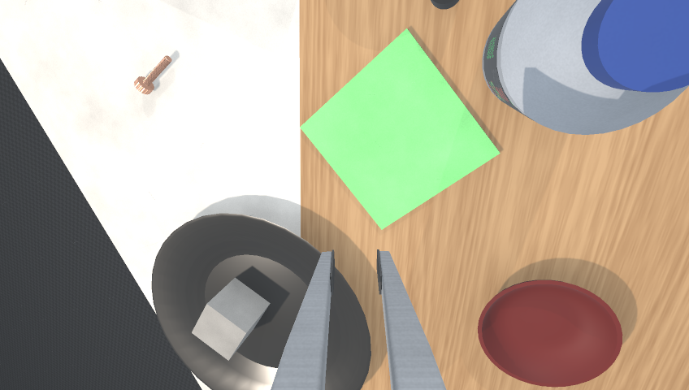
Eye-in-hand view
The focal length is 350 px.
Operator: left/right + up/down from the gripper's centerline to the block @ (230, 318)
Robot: 10.7 cm left, 15.5 cm down
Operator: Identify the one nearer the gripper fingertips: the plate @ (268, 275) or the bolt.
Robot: the plate
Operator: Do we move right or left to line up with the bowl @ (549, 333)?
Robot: right
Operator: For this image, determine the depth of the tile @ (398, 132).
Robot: approximately 25.3 cm
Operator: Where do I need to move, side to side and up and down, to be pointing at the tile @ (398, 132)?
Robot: 3.3 cm right, 0.6 cm up
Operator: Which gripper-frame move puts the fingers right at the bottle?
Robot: 6.7 cm right, 7.7 cm up, 0.7 cm forward
